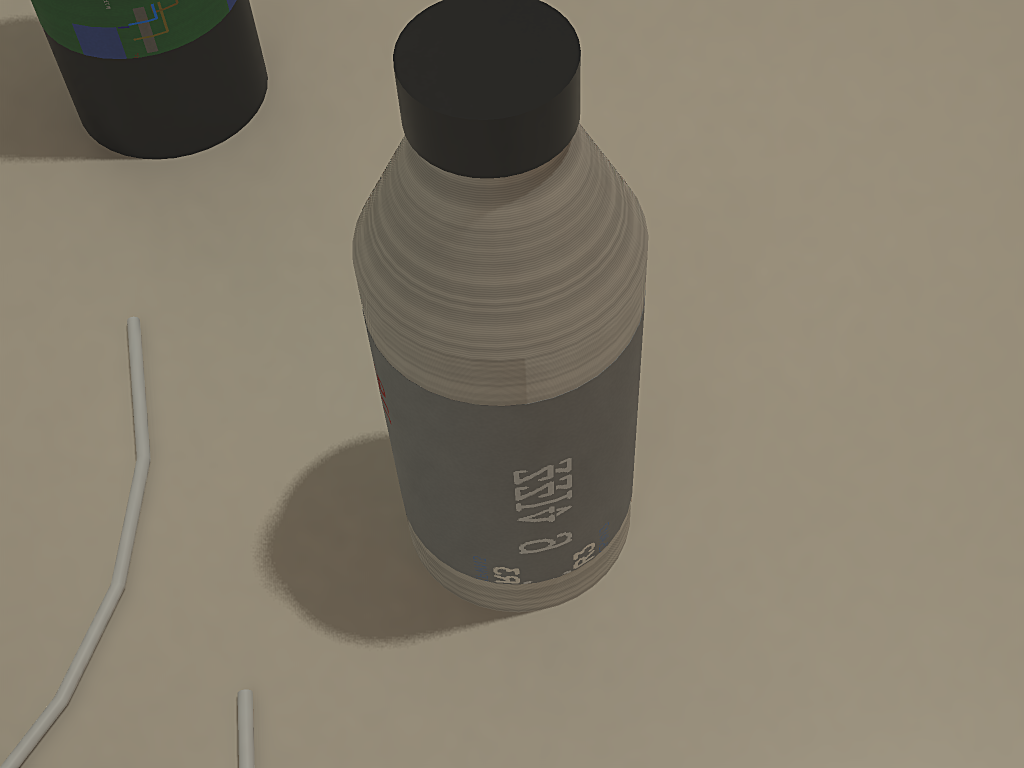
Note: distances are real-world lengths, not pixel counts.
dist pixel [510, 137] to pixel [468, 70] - 1.3cm
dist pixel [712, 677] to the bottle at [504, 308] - 12.2cm
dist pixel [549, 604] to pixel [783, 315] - 10.7cm
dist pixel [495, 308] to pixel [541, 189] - 2.2cm
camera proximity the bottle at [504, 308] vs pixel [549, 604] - the bottle at [504, 308]
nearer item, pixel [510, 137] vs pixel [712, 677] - pixel [510, 137]
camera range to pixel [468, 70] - 21.5cm
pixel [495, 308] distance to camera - 23.4cm
